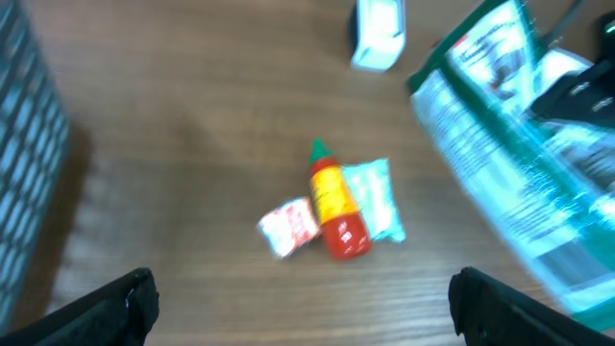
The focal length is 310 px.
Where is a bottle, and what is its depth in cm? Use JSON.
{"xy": [342, 226], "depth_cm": 39.3}
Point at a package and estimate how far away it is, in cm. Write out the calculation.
Position in the image: (368, 177)
Edge pixels: (364, 163), (382, 238)
Size in pixels = sqrt((382 - 364)^2 + (238 - 163)^2) = 77 px
Physical size ≈ 11.2 cm
Depth = focal length * physical size / size in pixels = 310 * 11.2 / 77 = 45.1 cm
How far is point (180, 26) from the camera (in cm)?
50.3
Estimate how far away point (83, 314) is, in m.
0.066
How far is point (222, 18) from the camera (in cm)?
53.7
